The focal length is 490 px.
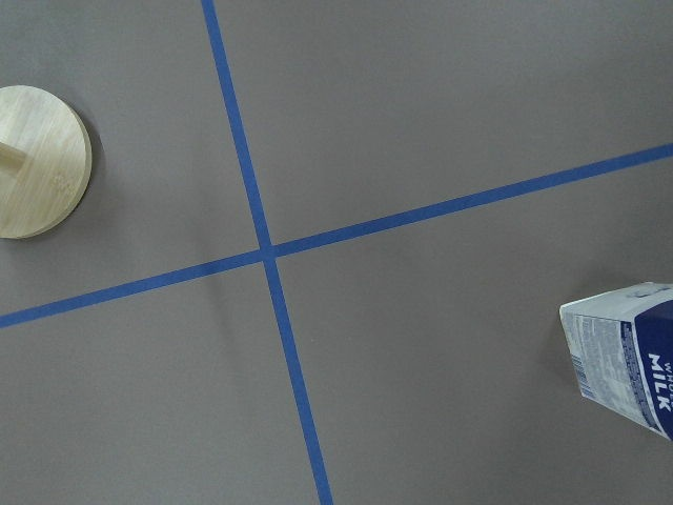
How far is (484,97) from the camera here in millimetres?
392

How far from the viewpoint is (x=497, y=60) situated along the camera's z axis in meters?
0.393

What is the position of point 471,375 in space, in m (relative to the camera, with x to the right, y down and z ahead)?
(0.105, 0.093, 0.380)

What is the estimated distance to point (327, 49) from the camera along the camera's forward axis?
0.403 m

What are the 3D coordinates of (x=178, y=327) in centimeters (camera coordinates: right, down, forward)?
(-12.9, 5.9, 39.8)

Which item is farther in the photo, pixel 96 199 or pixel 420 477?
pixel 96 199

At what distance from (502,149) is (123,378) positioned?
14.05 inches

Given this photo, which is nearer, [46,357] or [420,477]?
[420,477]

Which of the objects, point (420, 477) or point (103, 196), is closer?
point (420, 477)

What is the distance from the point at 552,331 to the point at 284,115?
0.900 feet

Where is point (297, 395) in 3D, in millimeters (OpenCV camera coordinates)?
(-32, 111, 389)

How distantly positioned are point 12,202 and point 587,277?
0.465 meters

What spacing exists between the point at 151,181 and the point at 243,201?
0.080 meters

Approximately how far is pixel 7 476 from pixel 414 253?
382 mm

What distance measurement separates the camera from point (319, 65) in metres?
0.403

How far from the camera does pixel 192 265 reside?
0.401m

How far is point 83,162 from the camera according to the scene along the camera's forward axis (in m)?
0.399

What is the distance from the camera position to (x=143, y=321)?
1.315 feet

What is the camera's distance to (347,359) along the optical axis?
38.8 cm

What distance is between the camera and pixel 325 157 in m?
0.398

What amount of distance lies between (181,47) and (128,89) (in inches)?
2.24
